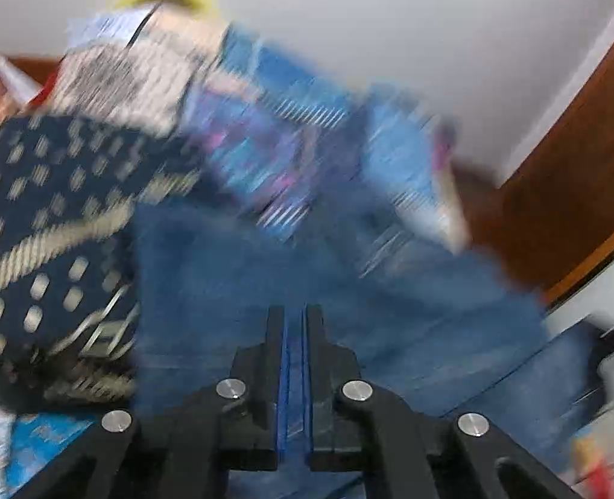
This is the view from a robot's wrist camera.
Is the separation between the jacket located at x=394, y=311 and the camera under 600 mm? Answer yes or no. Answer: Yes.
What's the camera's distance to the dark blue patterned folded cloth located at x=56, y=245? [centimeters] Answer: Looks like 17.5 cm.
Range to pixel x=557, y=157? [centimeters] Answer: It's about 177.4 cm away.
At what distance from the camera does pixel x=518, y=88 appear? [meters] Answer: Depth: 1.619 m.
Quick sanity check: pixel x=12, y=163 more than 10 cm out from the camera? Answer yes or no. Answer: Yes.
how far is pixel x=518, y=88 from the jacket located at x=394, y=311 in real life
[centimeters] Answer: Estimated: 190.6 cm.
